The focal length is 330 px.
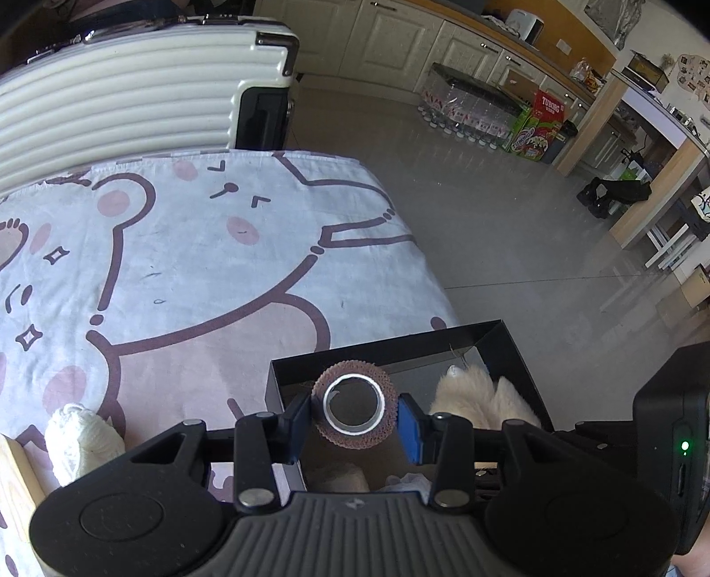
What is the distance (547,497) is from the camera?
0.178ft

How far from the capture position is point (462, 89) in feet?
3.149

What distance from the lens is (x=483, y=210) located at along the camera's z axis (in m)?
0.861

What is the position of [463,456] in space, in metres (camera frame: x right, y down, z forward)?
(0.028, 0.034, 0.076)

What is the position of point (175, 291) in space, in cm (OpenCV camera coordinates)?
(-16.2, -2.8, 26.8)

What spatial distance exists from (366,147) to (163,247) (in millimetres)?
760

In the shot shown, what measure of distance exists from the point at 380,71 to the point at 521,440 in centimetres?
142.6

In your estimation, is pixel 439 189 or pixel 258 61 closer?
pixel 258 61

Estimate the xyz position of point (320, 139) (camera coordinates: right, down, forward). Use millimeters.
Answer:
(-95, -519, 831)

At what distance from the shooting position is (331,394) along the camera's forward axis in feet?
0.484

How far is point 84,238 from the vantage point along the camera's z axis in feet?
0.867

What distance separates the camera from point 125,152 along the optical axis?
1.069 feet

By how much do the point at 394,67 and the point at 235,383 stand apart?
136.9 cm

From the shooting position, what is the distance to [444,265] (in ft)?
2.199

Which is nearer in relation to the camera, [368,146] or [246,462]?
[246,462]

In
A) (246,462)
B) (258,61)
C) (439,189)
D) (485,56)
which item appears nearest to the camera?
(246,462)

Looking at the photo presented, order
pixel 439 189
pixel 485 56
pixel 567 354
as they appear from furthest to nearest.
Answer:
pixel 485 56 > pixel 439 189 > pixel 567 354

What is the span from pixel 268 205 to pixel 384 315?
18.7 centimetres

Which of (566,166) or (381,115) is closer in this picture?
(381,115)

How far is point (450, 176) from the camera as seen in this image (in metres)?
0.921

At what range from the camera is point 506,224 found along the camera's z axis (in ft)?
2.841

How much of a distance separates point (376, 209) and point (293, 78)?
0.742 feet

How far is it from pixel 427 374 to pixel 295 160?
0.331 metres
